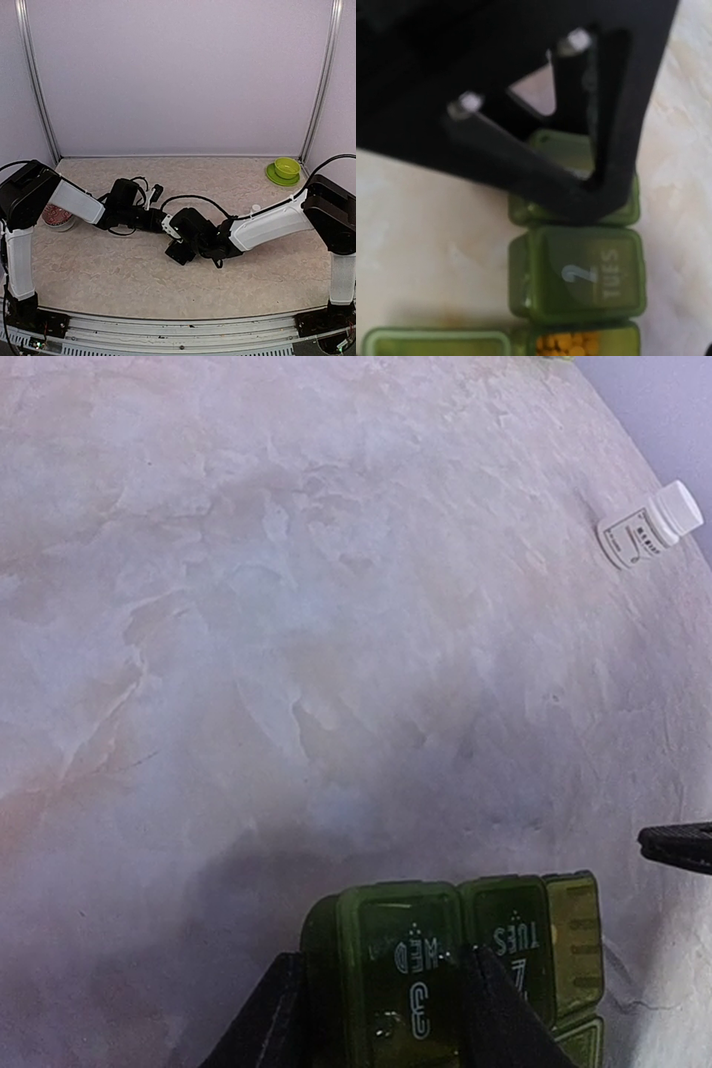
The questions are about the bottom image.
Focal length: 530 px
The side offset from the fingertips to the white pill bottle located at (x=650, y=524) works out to 15.2 cm to the right.
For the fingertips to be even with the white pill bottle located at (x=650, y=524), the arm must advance 20.7 cm.
